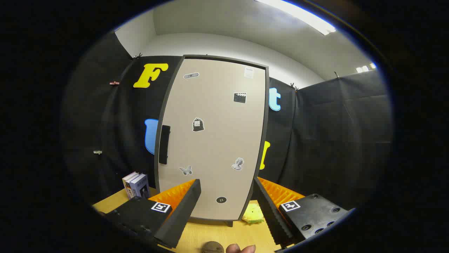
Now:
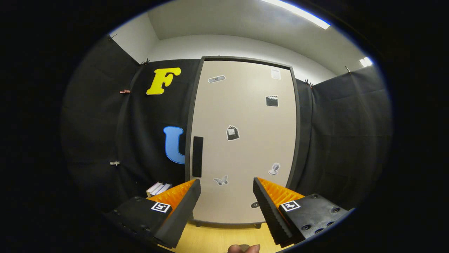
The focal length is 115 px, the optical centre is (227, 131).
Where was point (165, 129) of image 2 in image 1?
[146, 121]
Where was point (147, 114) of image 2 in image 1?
[131, 106]
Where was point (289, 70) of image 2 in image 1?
[265, 70]
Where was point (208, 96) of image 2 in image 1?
[181, 91]
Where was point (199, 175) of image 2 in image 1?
[164, 163]
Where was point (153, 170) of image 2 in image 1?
[131, 160]
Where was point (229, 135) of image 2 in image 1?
[195, 127]
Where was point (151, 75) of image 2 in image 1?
[140, 69]
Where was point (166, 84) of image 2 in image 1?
[152, 78]
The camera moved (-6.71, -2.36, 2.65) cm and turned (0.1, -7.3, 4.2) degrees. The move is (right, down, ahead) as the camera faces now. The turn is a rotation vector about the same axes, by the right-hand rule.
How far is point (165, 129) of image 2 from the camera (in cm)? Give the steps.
Same point in image 1: (146, 121)
Lens distortion: too large to triangulate
Estimated depth: about 75.4 cm
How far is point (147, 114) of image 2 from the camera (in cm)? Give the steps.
Same point in image 1: (131, 106)
Lens distortion: too large to triangulate
Estimated depth: about 74.1 cm
